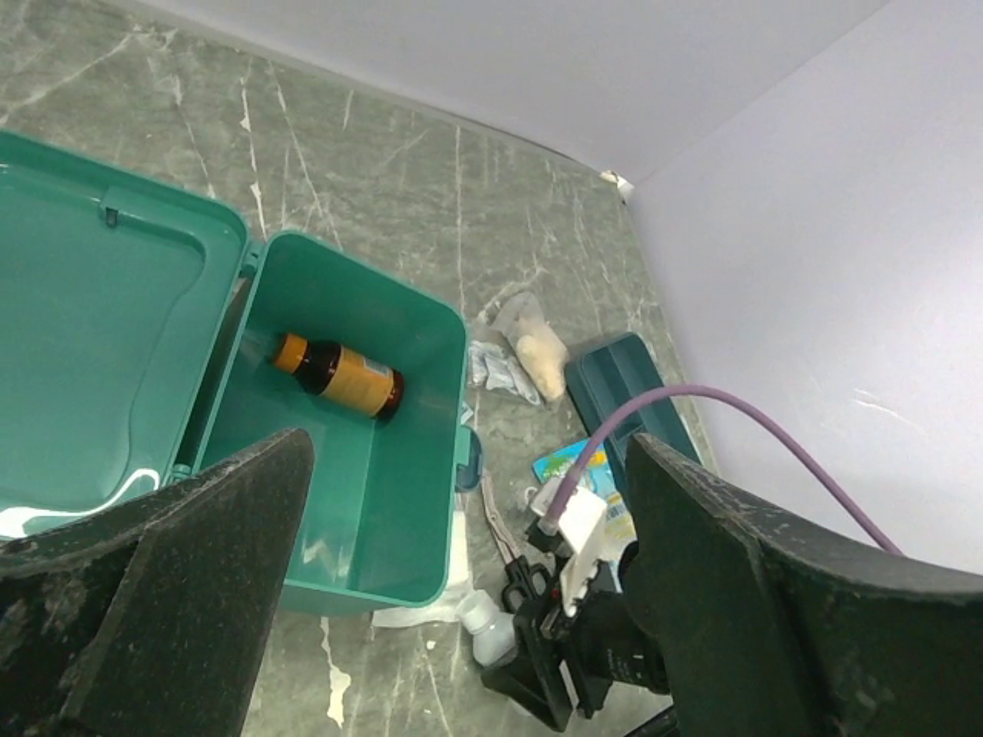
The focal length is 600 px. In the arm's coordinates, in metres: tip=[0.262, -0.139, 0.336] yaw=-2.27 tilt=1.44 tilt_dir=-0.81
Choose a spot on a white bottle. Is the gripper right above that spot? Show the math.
White bottle: pixel (489, 625)
Spot straight below the gripper: (165, 609)
Gap right in the image ≈ 0.238 m
Gap up in the image ≈ 0.011 m (measured parallel to the ground, though from here the point appears below the landing spot)
Image right, in the arm's axes = (cos(yaw), sin(yaw)) = (cos(-2.27), sin(-2.27)) = (-0.644, -0.765)
Image up, in the arm's axes = (-sin(yaw), cos(yaw)) = (0.765, -0.644)
Move = gap right × image right + gap up × image up = 0.238 × (-0.644, -0.765) + 0.011 × (0.765, -0.644) = (-0.145, -0.189) m
Target = tip + move = (0.262, -0.139) + (-0.145, -0.189) = (0.117, -0.328) m
Length of the move = √((-0.145)² + (-0.189)²) = 0.238 m
Lined up (within 0.02 m)? 0.238 ≥ 0.02, so no
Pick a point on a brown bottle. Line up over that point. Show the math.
Brown bottle: pixel (329, 369)
Spot straight below the gripper: (165, 609)
Gap right in the image ≈ 0.062 m
Gap up in the image ≈ 0.175 m
Image right, in the arm's axes = (cos(yaw), sin(yaw)) = (cos(-2.27), sin(-2.27)) = (-0.644, -0.765)
Image up, in the arm's axes = (-sin(yaw), cos(yaw)) = (0.765, -0.644)
Move = gap right × image right + gap up × image up = 0.062 × (-0.644, -0.765) + 0.175 × (0.765, -0.644) = (0.094, -0.160) m
Target = tip + move = (0.262, -0.139) + (0.094, -0.160) = (0.356, -0.299) m
Length of the move = √(0.094² + (-0.160)²) = 0.186 m
Lined up before moving (within 0.02 m)? 0.186 ≥ 0.02, so no
